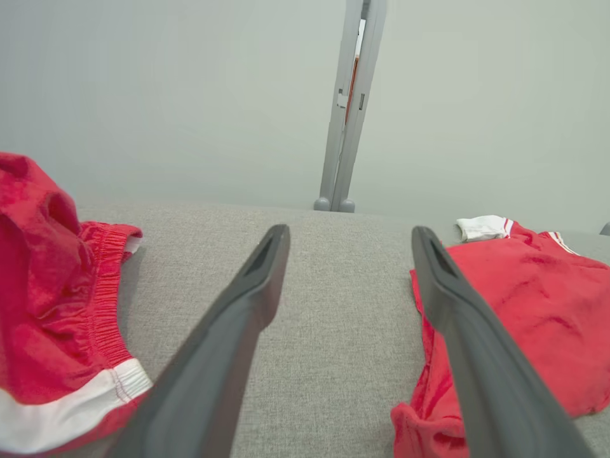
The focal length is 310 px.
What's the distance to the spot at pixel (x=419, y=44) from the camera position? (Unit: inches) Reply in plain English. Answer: The distance between the lens and the spot at pixel (x=419, y=44) is 24.6 inches.
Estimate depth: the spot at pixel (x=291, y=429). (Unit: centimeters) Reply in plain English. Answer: The z-distance from the camera to the spot at pixel (x=291, y=429) is 19.7 centimeters.
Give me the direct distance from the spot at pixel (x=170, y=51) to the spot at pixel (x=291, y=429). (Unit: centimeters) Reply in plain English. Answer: Going straight from the spot at pixel (x=170, y=51) to the spot at pixel (x=291, y=429) covers 66.8 centimeters.
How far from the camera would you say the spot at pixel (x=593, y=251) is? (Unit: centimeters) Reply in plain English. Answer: The camera sees the spot at pixel (x=593, y=251) at a depth of 44.9 centimeters.
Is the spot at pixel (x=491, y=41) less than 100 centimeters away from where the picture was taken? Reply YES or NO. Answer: YES
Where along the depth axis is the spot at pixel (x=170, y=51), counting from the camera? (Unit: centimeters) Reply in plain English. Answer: The z-distance from the camera to the spot at pixel (x=170, y=51) is 60.6 centimeters.
